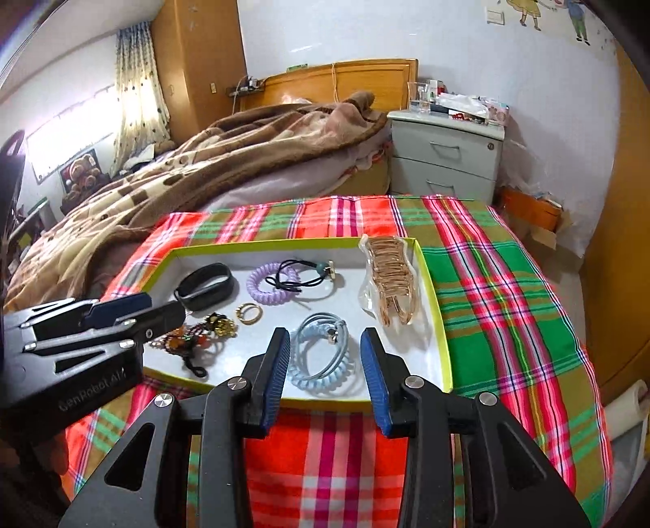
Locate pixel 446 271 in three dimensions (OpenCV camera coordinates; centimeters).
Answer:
(12.5, -0.1, 23.2)

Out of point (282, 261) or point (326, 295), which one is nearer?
point (326, 295)

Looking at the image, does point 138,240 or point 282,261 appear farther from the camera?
point 138,240

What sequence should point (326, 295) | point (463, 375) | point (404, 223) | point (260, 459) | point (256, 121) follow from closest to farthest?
point (260, 459) < point (463, 375) < point (326, 295) < point (404, 223) < point (256, 121)

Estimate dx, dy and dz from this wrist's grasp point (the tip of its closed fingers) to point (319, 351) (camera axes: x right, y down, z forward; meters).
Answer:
(-0.004, 0.023, 0.054)

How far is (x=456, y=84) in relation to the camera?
800 mm

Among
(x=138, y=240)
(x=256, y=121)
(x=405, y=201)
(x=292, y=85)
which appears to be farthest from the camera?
(x=292, y=85)

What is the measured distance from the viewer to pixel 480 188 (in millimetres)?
661

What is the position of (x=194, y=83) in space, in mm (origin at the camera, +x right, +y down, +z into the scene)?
(-973, -1436, 1299)

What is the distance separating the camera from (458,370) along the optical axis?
15.5 centimetres

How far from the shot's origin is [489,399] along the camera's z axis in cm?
6.1

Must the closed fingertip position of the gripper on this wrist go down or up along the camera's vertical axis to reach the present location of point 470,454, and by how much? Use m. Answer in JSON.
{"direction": "down", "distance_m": 0.020}

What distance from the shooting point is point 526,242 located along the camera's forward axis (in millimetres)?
796

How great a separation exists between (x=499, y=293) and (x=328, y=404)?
0.187 metres

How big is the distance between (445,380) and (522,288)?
0.154 meters

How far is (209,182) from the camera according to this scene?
51.9 centimetres

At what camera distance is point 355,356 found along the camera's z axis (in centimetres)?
17.7

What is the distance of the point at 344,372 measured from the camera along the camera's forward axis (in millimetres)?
168

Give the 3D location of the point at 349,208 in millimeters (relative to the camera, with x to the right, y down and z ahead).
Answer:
(36, -88, 332)

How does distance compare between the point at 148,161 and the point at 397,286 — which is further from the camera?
the point at 148,161

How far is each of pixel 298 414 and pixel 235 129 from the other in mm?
1334

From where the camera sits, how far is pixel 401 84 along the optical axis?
2.915ft

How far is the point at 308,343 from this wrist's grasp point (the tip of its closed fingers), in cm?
6.4

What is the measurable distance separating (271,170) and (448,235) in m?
0.448

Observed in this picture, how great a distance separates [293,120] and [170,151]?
1544 mm

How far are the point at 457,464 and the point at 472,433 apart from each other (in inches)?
3.61

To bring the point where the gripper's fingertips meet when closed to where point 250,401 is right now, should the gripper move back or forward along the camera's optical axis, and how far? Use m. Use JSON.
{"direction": "back", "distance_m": 0.057}
